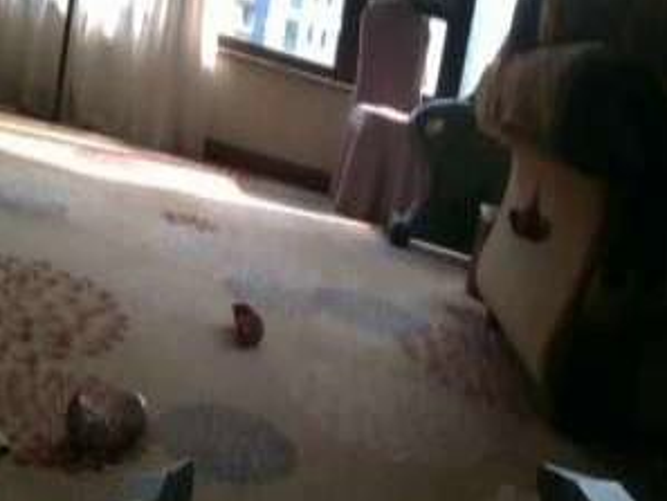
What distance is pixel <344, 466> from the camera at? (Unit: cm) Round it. 124 cm
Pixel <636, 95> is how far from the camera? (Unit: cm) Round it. 157 cm
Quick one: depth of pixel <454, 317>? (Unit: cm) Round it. 234 cm
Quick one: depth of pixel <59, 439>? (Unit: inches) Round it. 42 in
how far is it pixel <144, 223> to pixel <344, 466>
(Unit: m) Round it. 1.34 m
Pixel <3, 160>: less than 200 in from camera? yep
